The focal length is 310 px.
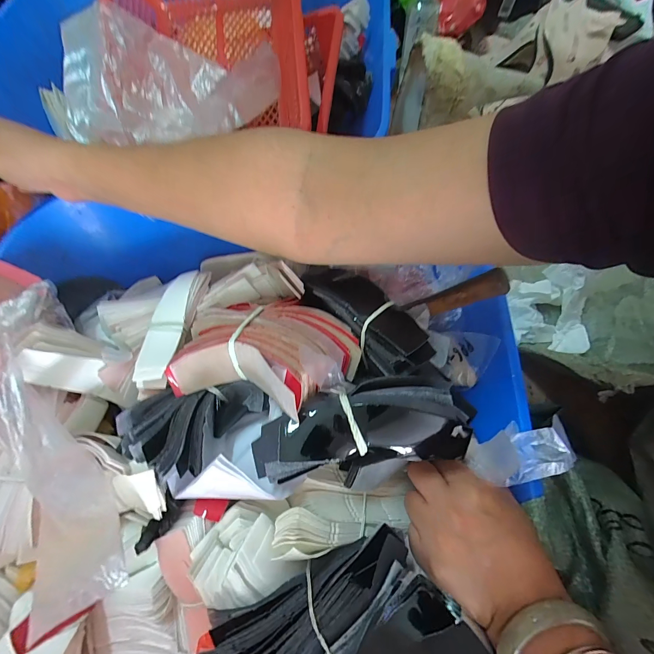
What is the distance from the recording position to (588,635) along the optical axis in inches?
7.26

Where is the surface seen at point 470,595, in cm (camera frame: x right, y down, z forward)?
(9.7, 18.2, 20.7)

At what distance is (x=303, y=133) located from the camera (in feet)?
0.79

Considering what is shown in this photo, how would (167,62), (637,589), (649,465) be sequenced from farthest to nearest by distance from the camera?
(167,62), (649,465), (637,589)

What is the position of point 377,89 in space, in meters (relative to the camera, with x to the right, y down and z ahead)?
(0.077, -0.358, 0.487)

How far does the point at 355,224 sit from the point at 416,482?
20.8cm

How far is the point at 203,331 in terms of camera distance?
0.31 meters

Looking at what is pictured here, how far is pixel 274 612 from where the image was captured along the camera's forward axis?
217 millimetres

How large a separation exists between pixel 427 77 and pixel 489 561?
501mm

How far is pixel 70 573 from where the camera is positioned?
16.1cm

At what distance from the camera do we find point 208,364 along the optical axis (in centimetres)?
27.7

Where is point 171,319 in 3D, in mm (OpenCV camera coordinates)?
(-161, -7, 323)

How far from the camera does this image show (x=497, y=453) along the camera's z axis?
0.25 metres

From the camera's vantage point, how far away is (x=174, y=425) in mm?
264

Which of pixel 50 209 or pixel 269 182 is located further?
pixel 50 209

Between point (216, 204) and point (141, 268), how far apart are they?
0.24 m

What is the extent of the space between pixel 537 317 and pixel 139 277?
1.866 ft

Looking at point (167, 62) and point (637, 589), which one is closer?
point (637, 589)

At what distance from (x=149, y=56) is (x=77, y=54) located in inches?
2.90

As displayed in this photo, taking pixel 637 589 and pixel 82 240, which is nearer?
pixel 637 589

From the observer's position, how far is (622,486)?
0.30 meters

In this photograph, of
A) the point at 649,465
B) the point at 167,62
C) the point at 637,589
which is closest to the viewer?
the point at 637,589

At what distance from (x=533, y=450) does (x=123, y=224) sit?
47.6 centimetres
